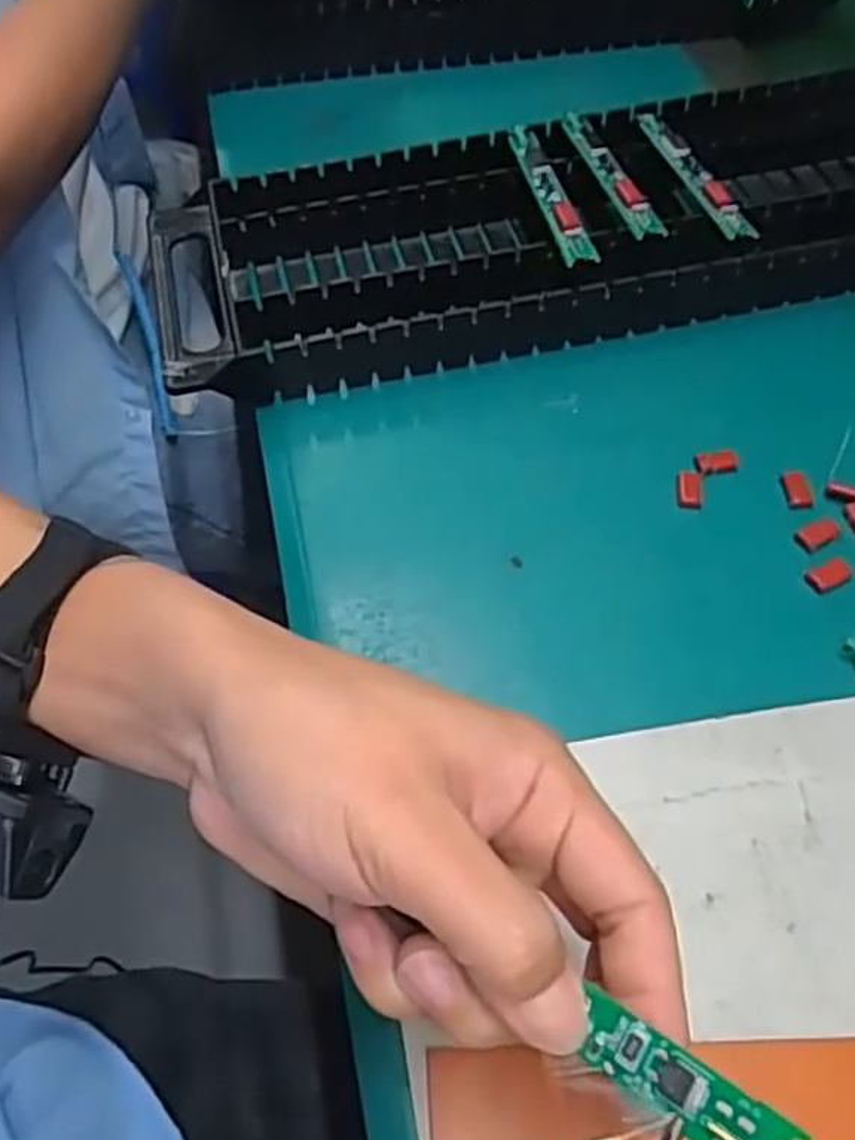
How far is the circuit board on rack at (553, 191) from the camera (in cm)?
46.2
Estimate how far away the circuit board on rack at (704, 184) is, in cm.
46.4
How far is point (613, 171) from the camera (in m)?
0.465
